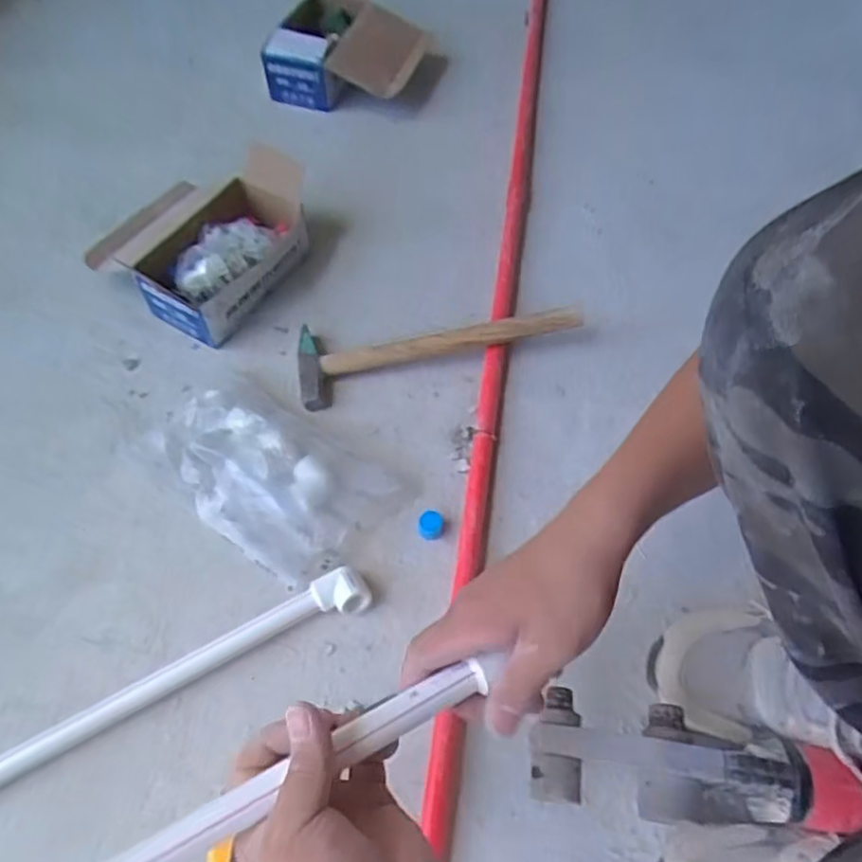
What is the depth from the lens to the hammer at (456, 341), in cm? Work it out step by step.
Opposite edges: (298, 341), (582, 323)
True size parallel to the image plane ≈ 30.8 cm
Size in the image = √((582 - 298)² + (341 - 323)²) = 285 px
Focal length ≈ 650 px
Depth = focal length · true size / size in the image = 650 · 30.8 / 285 = 70.2 cm
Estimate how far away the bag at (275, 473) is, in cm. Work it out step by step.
Opposite edges: (159, 412), (354, 541)
True size parallel to the image plane ≈ 22.5 cm
Size in the image = √((354 - 159)² + (541 - 412)²) = 234 px
Depth = focal length · true size / size in the image = 650 · 22.5 / 234 = 62.5 cm
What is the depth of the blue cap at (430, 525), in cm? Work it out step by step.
Opposite edges: (432, 509), (432, 540)
True size parallel to the image plane ≈ 2.9 cm
Size in the image = 540 - 509 = 31 px
Depth = focal length · true size / size in the image = 650 · 2.9 / 31 = 60.8 cm
